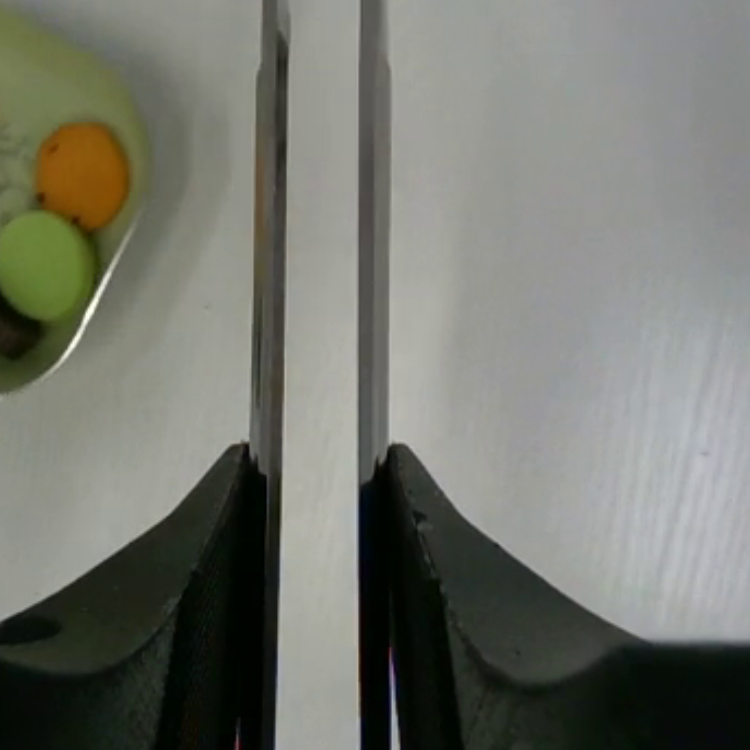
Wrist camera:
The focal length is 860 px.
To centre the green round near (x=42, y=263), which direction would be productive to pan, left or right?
Left.

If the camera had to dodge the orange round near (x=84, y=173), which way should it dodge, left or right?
Right.

